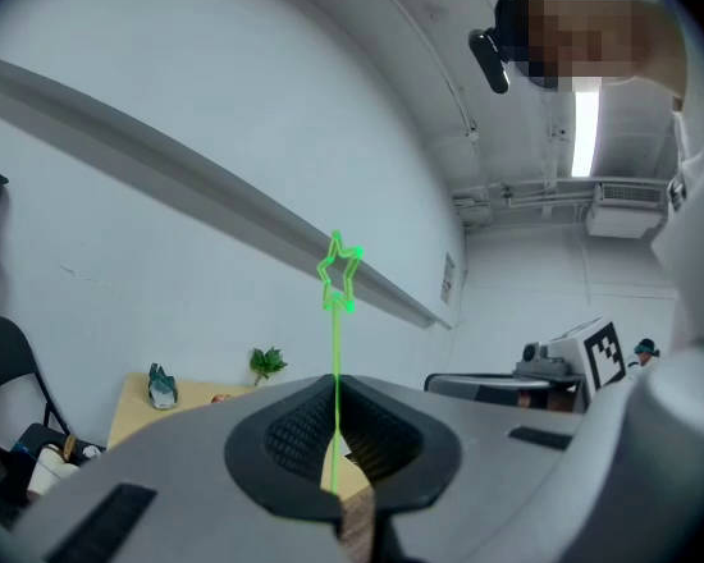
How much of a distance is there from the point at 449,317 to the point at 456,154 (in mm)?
2031

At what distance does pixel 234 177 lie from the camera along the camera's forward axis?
21.65 inches

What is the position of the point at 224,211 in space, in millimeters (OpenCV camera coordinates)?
(-509, -284, 659)

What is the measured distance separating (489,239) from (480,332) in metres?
1.506

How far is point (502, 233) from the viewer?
272.1cm

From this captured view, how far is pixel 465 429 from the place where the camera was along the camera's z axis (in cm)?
5.2

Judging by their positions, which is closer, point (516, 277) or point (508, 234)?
point (516, 277)

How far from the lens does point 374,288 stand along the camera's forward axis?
1.416 metres

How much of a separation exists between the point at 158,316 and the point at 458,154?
2.866 m

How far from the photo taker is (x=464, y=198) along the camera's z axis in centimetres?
247.8

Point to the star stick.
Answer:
[338, 325]

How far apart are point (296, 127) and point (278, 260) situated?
0.616 meters

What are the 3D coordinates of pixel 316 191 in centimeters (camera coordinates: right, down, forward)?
(-15.2, -40.1, 79.9)

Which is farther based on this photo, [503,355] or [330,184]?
[503,355]

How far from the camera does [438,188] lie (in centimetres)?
206.4

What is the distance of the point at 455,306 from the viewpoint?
2606mm

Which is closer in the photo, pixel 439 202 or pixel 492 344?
pixel 439 202

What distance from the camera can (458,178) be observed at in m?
2.233
